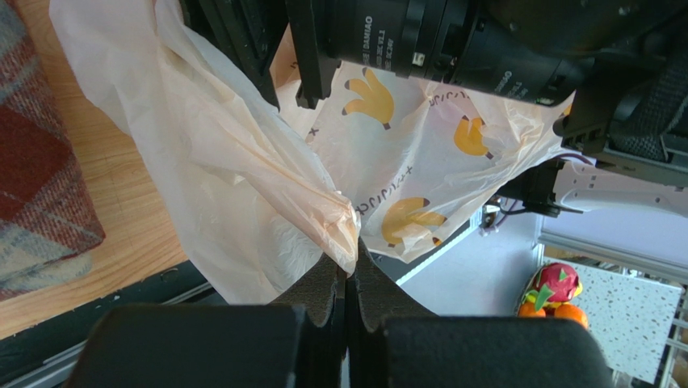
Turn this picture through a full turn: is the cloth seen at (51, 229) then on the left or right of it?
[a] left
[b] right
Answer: a
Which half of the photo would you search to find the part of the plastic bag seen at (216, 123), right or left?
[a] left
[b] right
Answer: a
